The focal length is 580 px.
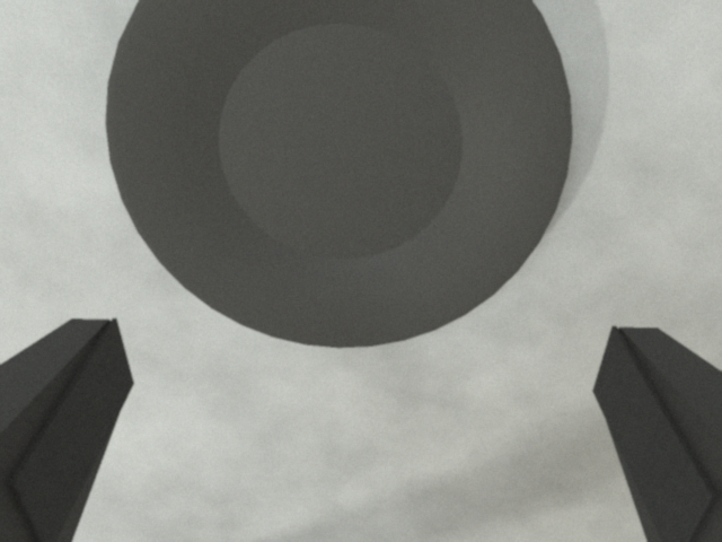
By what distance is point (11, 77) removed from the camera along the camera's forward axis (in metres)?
0.210

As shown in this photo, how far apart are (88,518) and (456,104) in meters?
0.317

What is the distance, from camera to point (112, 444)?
310 mm

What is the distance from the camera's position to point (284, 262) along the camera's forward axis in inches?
9.50

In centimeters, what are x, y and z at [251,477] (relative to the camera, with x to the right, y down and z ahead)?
(-6.2, 11.5, 32.3)

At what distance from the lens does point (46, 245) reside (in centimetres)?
24.6

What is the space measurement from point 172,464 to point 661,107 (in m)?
0.292

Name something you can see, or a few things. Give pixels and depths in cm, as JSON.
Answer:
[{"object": "plate", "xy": [340, 156], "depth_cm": 22.0}]

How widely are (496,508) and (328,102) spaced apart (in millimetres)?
253

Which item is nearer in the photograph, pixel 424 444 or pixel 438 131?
pixel 438 131

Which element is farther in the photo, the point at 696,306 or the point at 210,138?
the point at 696,306

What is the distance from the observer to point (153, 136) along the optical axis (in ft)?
0.677

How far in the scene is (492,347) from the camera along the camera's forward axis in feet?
0.894

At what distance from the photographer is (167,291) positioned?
0.258 m

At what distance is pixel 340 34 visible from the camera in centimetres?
19.7

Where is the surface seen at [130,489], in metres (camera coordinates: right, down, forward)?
(-0.132, 0.125, 0.329)

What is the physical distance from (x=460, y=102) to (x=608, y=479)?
0.765 feet

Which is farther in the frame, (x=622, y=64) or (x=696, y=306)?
(x=696, y=306)
